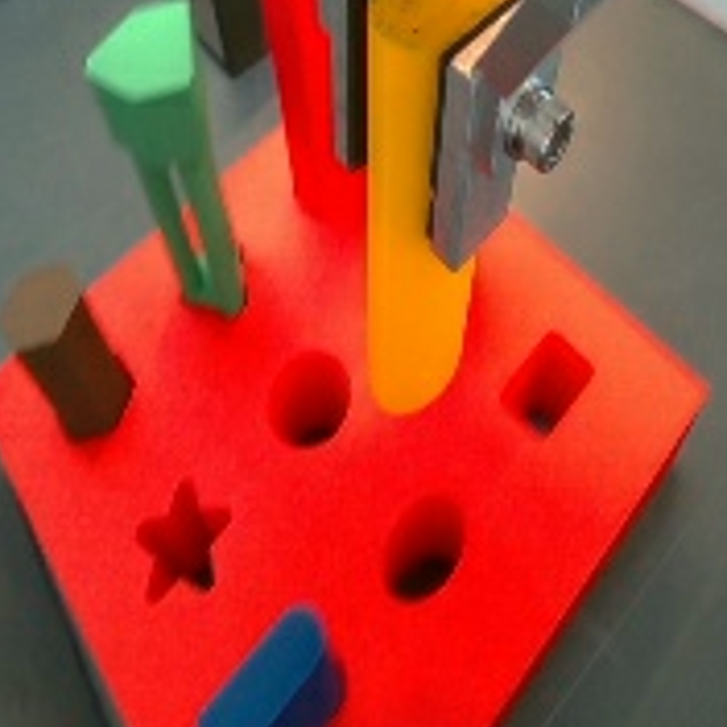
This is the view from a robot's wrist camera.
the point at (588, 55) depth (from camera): 0.434 meters
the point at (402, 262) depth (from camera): 0.151 meters
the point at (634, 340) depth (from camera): 0.279 meters
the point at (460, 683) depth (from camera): 0.228 meters
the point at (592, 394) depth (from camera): 0.269 meters
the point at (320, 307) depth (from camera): 0.300 meters
